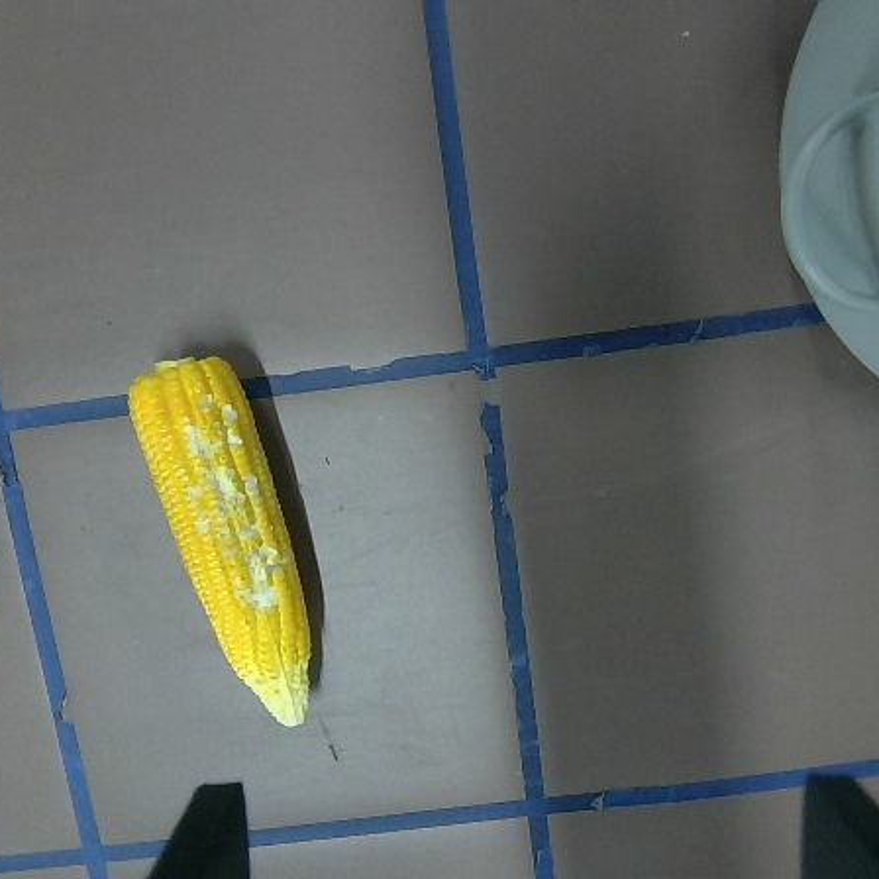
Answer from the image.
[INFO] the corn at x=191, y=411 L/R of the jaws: Left
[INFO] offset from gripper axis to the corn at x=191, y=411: Left 13 centimetres and up 6 centimetres
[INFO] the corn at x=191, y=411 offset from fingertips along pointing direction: 24 centimetres
